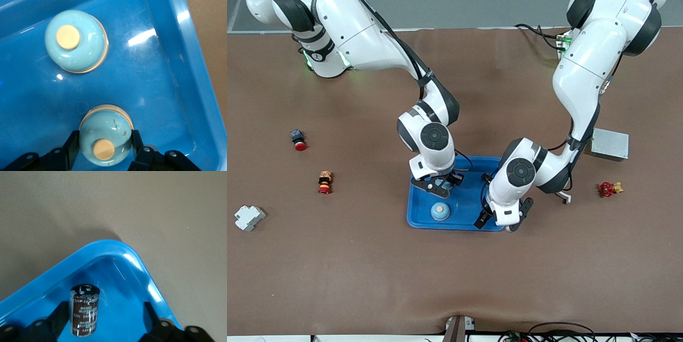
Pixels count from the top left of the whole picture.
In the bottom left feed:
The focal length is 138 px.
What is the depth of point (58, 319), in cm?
12.4
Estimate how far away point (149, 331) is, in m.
0.121
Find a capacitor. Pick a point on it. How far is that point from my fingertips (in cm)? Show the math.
Where the fingertips would meet: at (105, 310), depth ≈ 16.4 cm
Capacitor: at (84, 311), depth ≈ 12.9 cm
Forward = object depth - fingertip depth = 12.9 - 16.4 = -3.5 cm
Right of the fingertips ≈ -1.8 cm
Down from the fingertips ≈ -1.2 cm
Distance = √(forward² + right² + down²) = √((-3.5)² + (-1.8)² + (-1.2)²) = 4.1 cm
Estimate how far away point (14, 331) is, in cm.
9.8
